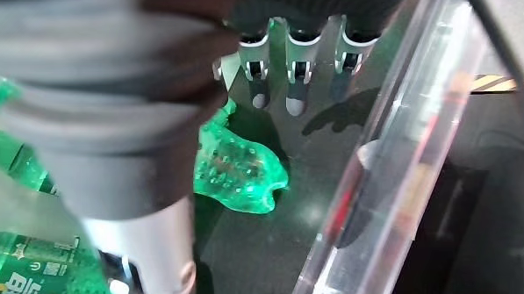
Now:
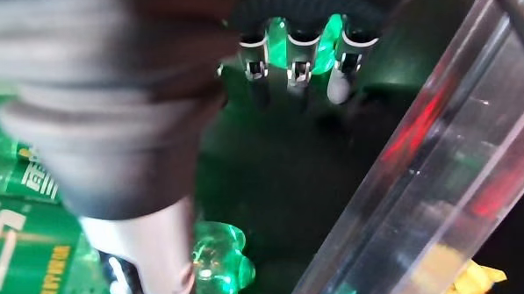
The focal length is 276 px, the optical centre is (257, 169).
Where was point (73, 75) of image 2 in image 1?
on the gripper
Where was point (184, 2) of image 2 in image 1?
on the gripper
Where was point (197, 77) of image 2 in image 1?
on the gripper
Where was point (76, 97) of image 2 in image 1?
on the gripper
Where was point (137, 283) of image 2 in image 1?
on the gripper
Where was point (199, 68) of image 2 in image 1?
on the gripper
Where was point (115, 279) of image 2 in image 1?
on the gripper
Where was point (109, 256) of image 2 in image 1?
on the gripper
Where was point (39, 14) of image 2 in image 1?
on the gripper
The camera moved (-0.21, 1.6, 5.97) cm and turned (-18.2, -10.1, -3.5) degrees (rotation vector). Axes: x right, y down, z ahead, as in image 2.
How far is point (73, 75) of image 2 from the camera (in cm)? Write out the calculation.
Same point in image 1: it moves with the camera, so can't triangulate
Depth ≈ 3.9 cm
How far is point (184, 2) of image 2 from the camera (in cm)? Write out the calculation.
Same point in image 1: it moves with the camera, so can't triangulate
Depth ≈ 3.9 cm
